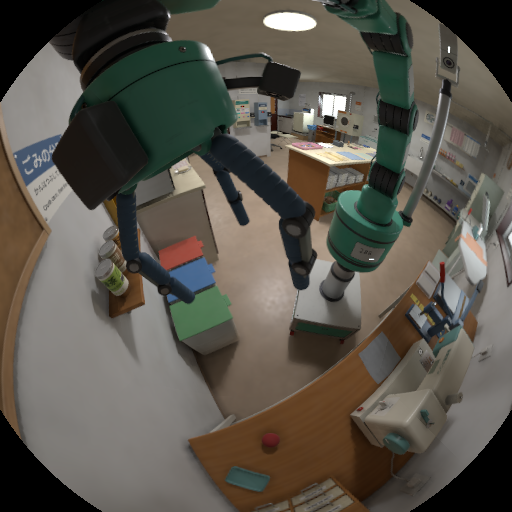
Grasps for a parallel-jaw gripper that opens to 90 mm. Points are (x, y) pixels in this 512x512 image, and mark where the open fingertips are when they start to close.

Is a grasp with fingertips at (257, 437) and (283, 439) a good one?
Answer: Yes

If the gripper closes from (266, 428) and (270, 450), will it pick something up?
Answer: Yes

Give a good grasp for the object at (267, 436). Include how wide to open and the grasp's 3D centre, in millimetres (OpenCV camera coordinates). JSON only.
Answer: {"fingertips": [[259, 440], [282, 437]], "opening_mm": 74, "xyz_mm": [46, 573, 351]}

